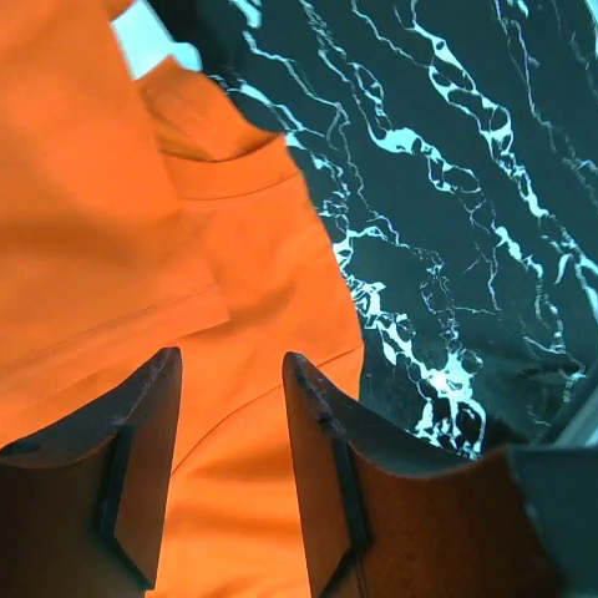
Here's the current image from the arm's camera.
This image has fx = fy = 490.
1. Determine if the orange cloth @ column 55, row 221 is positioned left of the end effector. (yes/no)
yes
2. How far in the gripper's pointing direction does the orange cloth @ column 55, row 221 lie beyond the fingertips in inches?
Counting only the direction the gripper points, the orange cloth @ column 55, row 221 is ahead of the jaw tips by 3.4 in.
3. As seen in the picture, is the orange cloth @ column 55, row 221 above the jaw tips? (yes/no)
Yes.
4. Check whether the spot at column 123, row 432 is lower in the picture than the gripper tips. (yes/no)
Yes.
